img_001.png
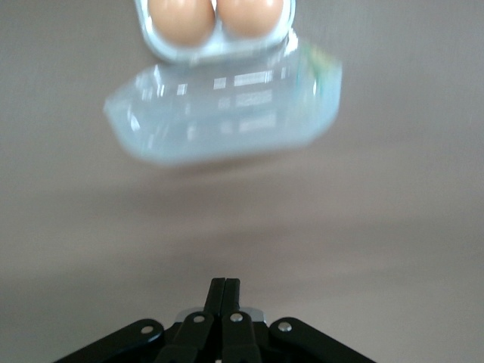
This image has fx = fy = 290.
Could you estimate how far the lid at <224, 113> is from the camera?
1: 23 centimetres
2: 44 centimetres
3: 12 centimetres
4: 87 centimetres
1: 23 centimetres
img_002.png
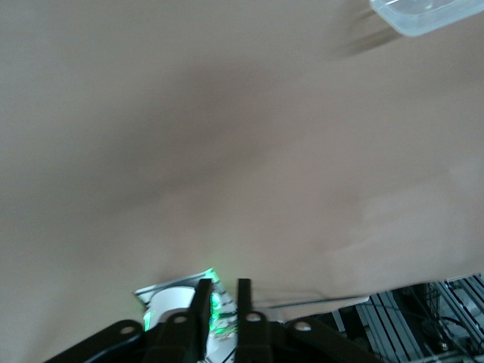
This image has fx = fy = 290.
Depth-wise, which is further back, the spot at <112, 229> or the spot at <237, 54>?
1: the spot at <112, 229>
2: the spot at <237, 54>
1: the spot at <112, 229>
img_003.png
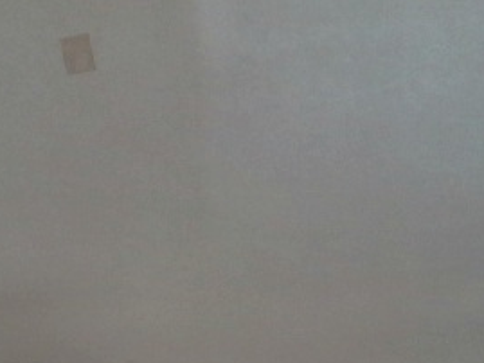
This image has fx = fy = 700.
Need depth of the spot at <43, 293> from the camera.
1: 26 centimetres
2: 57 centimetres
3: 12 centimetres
2: 57 centimetres
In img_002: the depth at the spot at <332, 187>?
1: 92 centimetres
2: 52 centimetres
2: 52 centimetres
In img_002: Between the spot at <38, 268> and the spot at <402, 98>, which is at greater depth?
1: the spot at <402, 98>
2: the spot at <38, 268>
2: the spot at <38, 268>
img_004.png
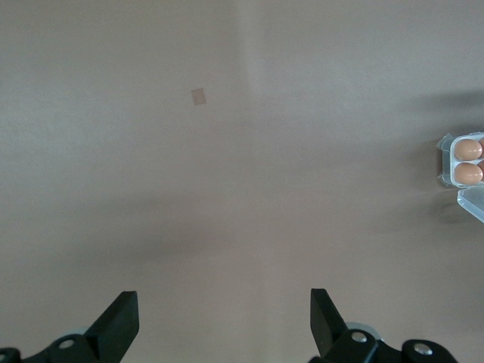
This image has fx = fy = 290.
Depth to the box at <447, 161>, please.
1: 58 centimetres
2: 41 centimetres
1: 58 centimetres
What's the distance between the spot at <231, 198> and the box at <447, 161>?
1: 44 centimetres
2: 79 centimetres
1: 44 centimetres
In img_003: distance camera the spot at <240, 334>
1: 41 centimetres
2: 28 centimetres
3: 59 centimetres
3: 59 centimetres
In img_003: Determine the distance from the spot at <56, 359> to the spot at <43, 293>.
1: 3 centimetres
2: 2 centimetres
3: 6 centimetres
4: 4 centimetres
3: 6 centimetres
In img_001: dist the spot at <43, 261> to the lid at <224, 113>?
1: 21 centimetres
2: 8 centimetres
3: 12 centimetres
1: 21 centimetres
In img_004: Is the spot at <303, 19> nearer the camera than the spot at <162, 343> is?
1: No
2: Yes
2: Yes
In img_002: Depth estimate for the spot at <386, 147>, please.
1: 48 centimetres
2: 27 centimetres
1: 48 centimetres
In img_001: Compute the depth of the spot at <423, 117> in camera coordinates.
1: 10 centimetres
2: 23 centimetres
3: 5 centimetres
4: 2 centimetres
2: 23 centimetres
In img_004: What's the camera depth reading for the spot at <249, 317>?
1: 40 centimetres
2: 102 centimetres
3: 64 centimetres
3: 64 centimetres
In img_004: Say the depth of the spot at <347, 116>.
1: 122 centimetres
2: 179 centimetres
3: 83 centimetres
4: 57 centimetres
4: 57 centimetres
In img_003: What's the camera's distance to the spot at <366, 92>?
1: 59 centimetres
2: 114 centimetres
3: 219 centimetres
1: 59 centimetres
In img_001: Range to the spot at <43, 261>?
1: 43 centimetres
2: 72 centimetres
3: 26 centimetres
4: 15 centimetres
3: 26 centimetres
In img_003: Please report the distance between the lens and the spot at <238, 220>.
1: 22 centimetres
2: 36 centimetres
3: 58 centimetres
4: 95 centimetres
3: 58 centimetres
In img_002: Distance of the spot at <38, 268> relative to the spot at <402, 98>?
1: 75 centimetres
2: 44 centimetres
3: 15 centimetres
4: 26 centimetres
1: 75 centimetres
